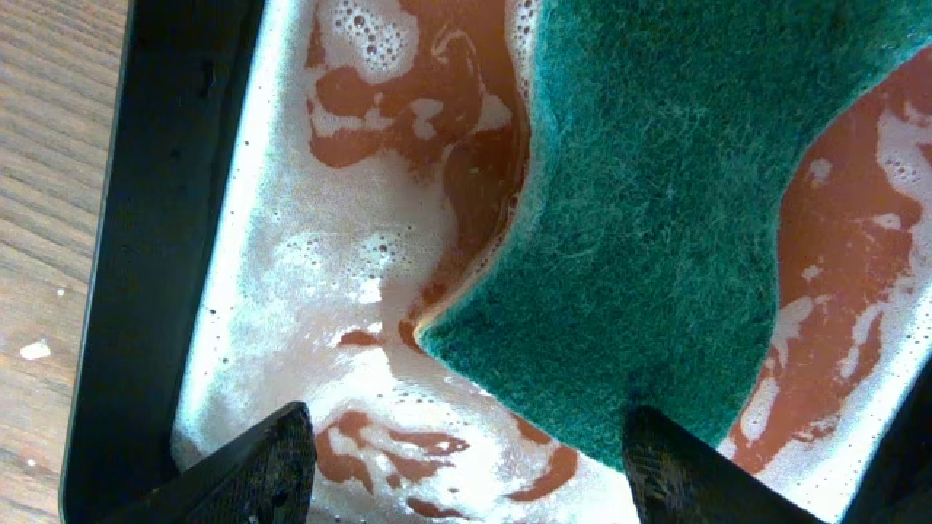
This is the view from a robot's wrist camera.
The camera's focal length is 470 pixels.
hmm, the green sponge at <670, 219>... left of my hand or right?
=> right
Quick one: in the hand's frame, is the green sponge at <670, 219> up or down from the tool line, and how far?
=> up 1.5 inches
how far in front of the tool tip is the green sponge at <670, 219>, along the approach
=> 0.6 inches
